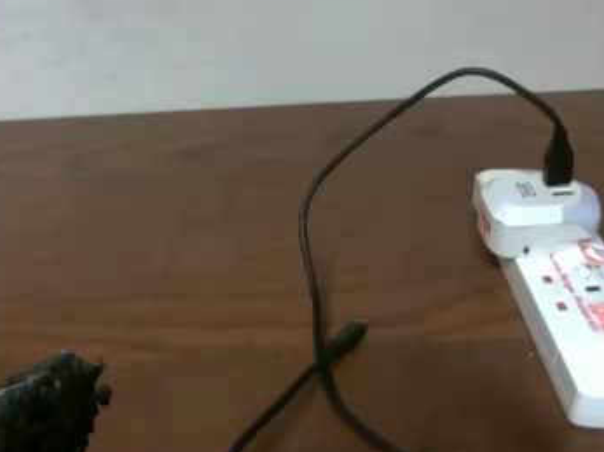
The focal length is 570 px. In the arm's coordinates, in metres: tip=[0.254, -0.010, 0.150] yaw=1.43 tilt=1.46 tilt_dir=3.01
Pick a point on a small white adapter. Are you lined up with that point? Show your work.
Small white adapter: pixel (536, 210)
Going straight down, the gripper lands: below the picture
Gap right in the picture ≈ 0.095 m
Gap up in the picture ≈ 0.221 m
Picture right, in the arm's axes = (cos(yaw), sin(yaw)) = (cos(1.43), sin(1.43)) = (0.140, 0.990)
Picture up, in the arm's axes = (-sin(yaw), cos(yaw)) = (-0.990, 0.140)
Move = gap right × picture right + gap up × picture up = 0.095 × (0.140, 0.990) + 0.221 × (-0.990, 0.140) = (-0.205, 0.125) m
Target = tip + move = (0.254, -0.010) + (-0.205, 0.125) = (0.049, 0.115) m
Distance to move = √((-0.205)² + 0.125²) = 0.240 m
Lined up (within 0.02 m)? 0.240 ≥ 0.02, so no
